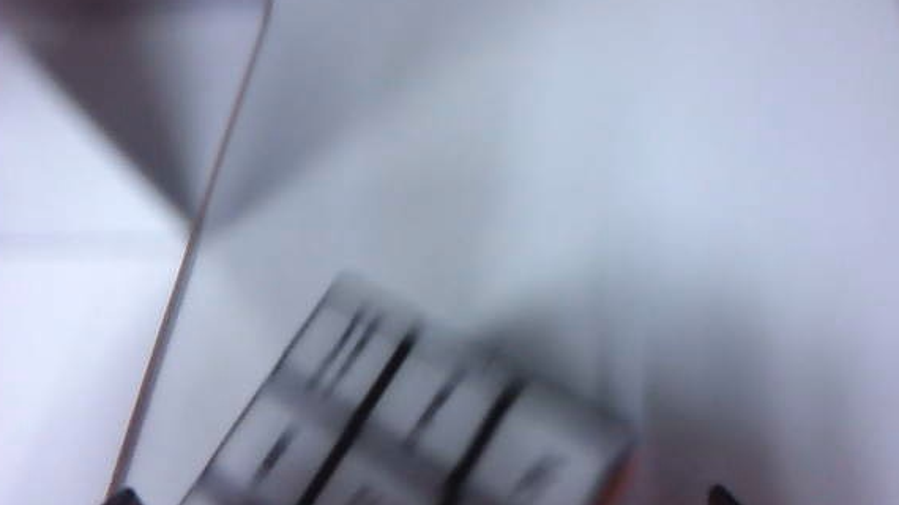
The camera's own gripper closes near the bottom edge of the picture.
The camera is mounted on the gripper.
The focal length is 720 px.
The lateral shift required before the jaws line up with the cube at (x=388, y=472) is 0.006 m to the left.
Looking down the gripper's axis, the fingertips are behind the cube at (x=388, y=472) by 0.007 m.
